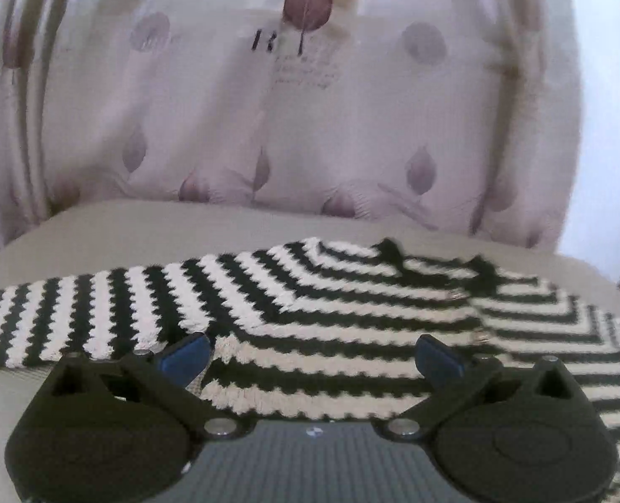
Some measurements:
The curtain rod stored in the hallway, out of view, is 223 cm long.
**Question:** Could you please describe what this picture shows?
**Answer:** A black-and-white striped knitted garment is spread out on a plain light-coloured surface, with a pale cloth bearing a purplish leaf-like pattern behind it and a black gripper in the foreground.

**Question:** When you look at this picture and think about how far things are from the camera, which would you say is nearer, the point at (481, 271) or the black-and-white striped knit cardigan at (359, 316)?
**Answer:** The black-and-white striped knit cardigan.

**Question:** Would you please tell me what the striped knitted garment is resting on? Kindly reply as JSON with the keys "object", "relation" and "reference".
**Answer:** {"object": "striped knitted garment", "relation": "on", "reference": "plain light-coloured surface"}

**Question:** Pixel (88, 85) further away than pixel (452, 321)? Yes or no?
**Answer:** Yes.

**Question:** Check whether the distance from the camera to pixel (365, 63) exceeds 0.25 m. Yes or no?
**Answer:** Yes.

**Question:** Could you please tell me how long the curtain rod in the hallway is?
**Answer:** 223 cm

